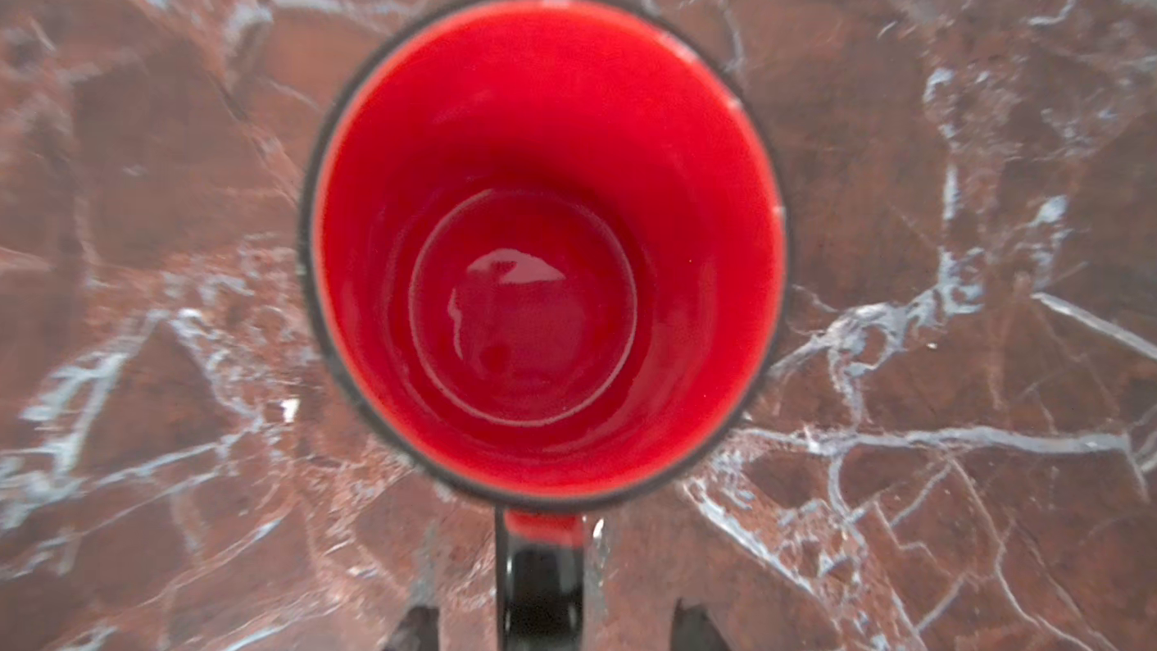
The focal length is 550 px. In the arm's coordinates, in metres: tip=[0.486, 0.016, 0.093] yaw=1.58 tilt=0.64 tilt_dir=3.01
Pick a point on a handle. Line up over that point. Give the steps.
Handle: pixel (538, 540)
Spot straight below the gripper: (539, 625)
Gap right in the picture ≈ -0.001 m
Gap up in the picture ≈ 0.014 m
Picture right, in the arm's axes = (cos(yaw), sin(yaw)) = (cos(1.58), sin(1.58)) = (-0.009, 1.000)
Picture up, in the arm's axes = (-sin(yaw), cos(yaw)) = (-1.000, -0.009)
Move = gap right · picture right + gap up · picture up = -0.001 · (-0.009, 1.000) + 0.014 · (-1.000, -0.009) = (-0.014, -0.001) m
Goal = tip + move = (0.486, 0.016) + (-0.014, -0.001) = (0.472, 0.015) m
Length of the move = √((-0.014)² + (-0.001)²) = 0.014 m
Lined up before the move (within 0.02 m)? 0.014 < 0.02, so yes
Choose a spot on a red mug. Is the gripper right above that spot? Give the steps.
Red mug: pixel (544, 216)
Spot straight below the gripper: (539, 625)
Gap right in the picture ≈ 0.007 m
Gap up in the picture ≈ 0.091 m
Picture right, in the arm's axes = (cos(yaw), sin(yaw)) = (cos(1.58), sin(1.58)) = (-0.009, 1.000)
Picture up, in the arm's axes = (-sin(yaw), cos(yaw)) = (-1.000, -0.009)
Move = gap right · picture right + gap up · picture up = 0.007 · (-0.009, 1.000) + 0.091 · (-1.000, -0.009) = (-0.091, 0.006) m
Goal = tip + move = (0.486, 0.016) + (-0.091, 0.006) = (0.395, 0.022) m
Length of the move = √((-0.091)² + 0.006²) = 0.091 m
Lined up (within 0.02 m)? 0.091 ≥ 0.02, so no
